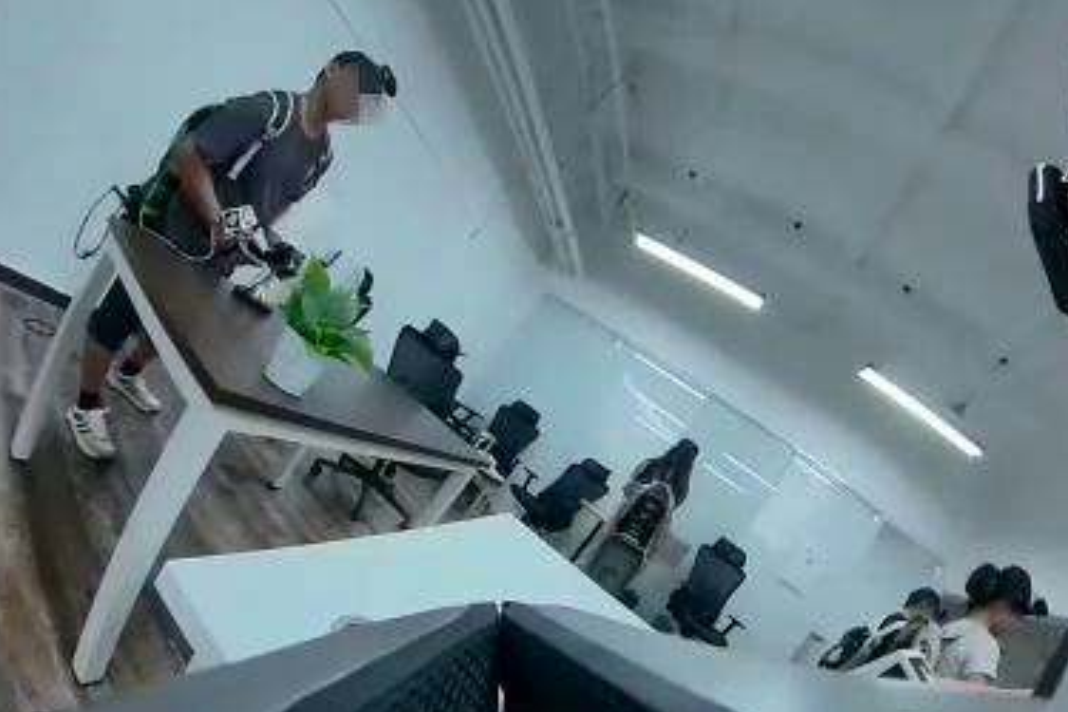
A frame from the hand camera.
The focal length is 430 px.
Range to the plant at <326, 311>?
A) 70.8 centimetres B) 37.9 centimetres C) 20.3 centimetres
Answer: A) 70.8 centimetres
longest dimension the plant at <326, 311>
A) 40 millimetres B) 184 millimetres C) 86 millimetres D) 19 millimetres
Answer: B) 184 millimetres
